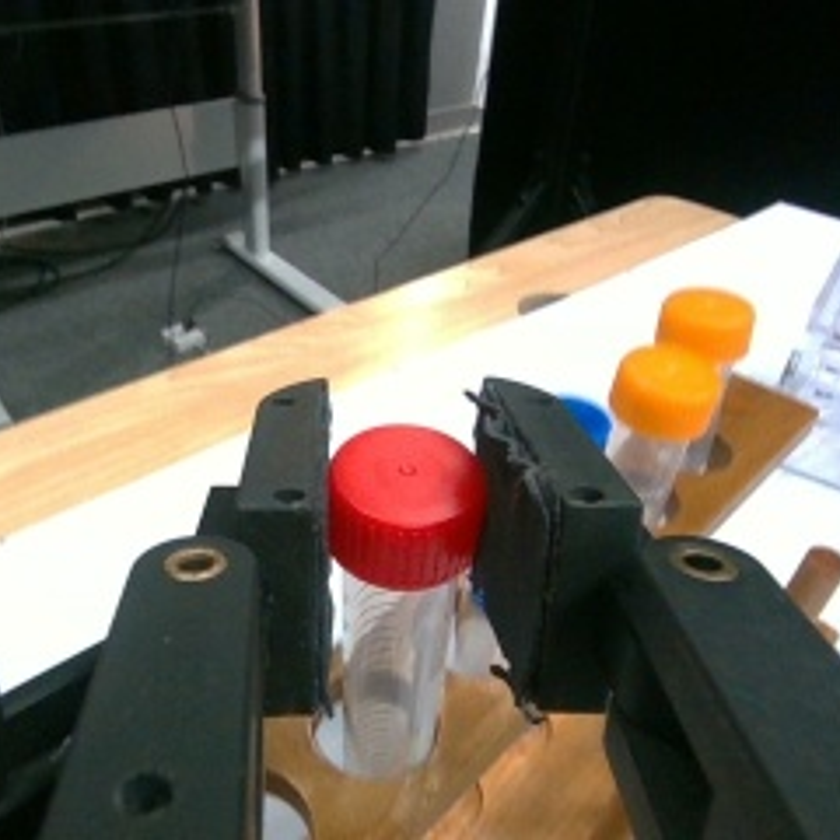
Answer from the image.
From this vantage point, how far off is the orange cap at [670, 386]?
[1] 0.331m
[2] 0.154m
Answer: [2]
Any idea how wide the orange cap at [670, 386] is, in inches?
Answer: 0.8in
